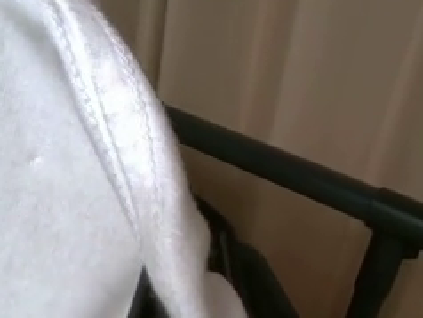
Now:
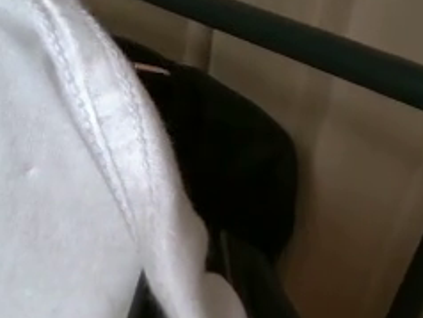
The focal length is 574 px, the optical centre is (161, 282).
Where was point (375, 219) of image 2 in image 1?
[307, 288]
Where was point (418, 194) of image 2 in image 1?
[344, 265]
